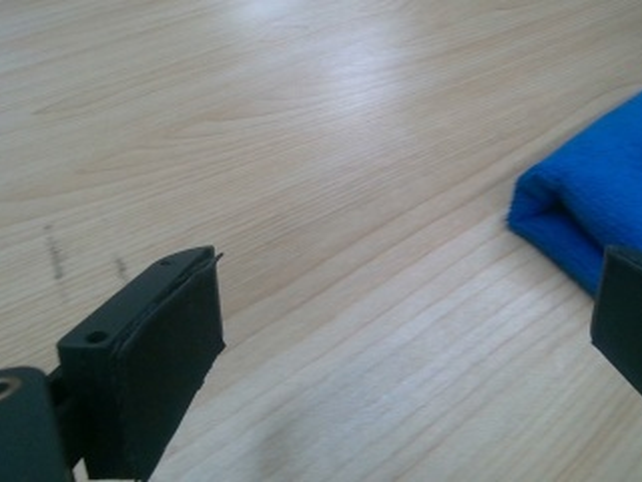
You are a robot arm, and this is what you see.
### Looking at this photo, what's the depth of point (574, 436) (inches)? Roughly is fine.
5 in

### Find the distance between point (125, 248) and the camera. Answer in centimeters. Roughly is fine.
18 cm

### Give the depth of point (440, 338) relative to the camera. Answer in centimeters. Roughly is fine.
15 cm

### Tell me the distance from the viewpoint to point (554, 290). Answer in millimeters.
153 mm

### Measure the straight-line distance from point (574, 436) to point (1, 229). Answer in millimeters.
225 mm

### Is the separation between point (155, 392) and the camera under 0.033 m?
no

